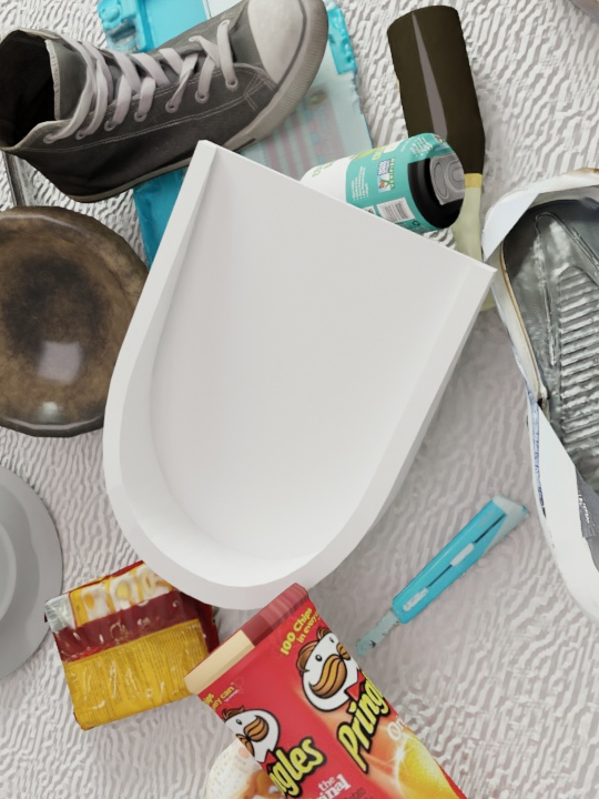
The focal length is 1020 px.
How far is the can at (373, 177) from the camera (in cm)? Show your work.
Edge pixels: (312, 188), (450, 145)
True span across the view ≈ 8.6 cm
Span in pixels = √((450 - 312)² + (188 - 145)²) = 145 px
Distance from the camera = focal length · true span / span in pixels = 1020 · 8.6 / 145 = 60.5 cm
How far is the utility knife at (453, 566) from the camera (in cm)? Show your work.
Edge pixels: (355, 646), (517, 502)
True span across the view ≈ 13.2 cm
Span in pixels = √((517 - 355)² + (646 - 502)²) = 217 px
Distance from the camera = focal length · true span / span in pixels = 1020 · 13.2 / 217 = 62.0 cm
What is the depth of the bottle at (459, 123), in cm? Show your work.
Edge pixels: (422, 7), (476, 260)
True span across the view ≈ 15.8 cm
Span in pixels = √((476 - 422)² + (260 - 7)²) = 259 px
Distance from the camera = focal length · true span / span in pixels = 1020 · 15.8 / 259 = 62.2 cm
